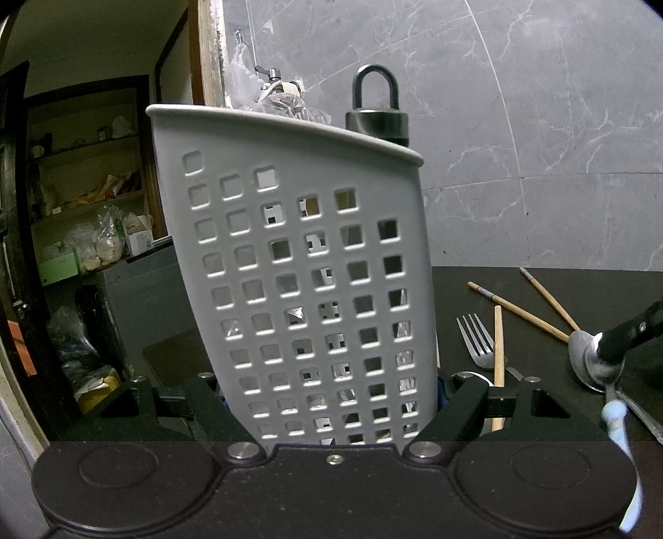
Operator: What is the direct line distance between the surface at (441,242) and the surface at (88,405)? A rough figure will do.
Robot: 1.54 metres
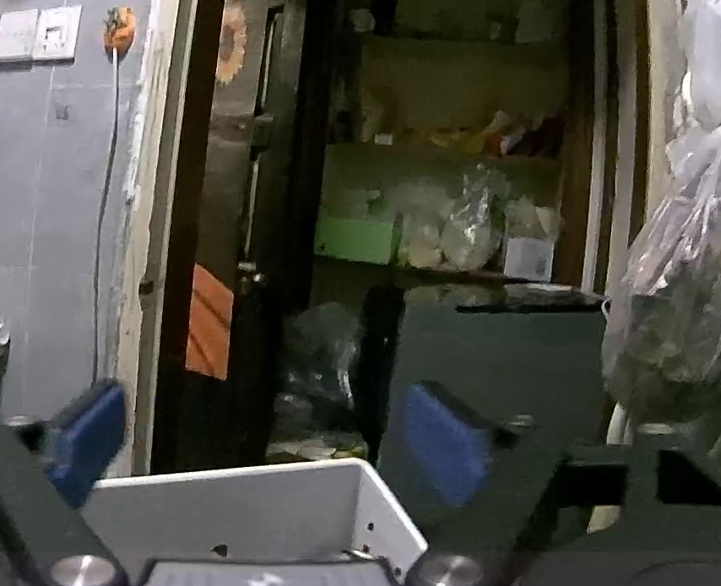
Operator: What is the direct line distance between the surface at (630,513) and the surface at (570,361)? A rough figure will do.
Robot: 1.10 metres
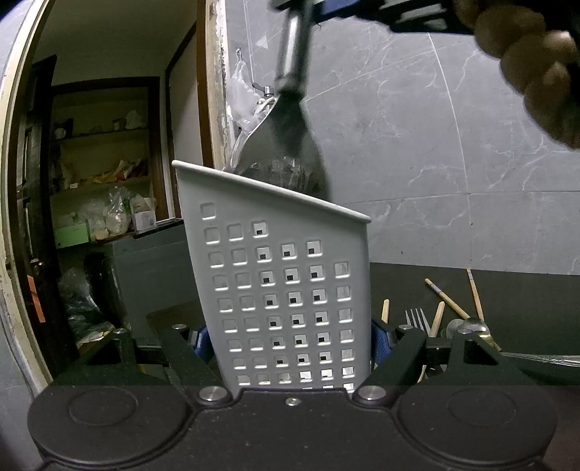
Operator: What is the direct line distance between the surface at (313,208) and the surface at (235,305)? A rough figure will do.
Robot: 0.05 metres
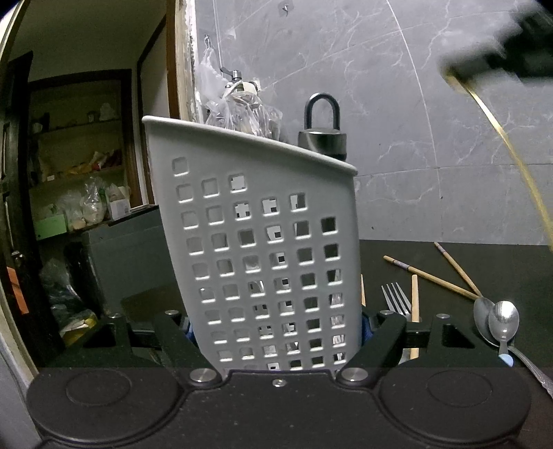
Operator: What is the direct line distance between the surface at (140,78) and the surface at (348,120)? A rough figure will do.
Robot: 1.80 metres
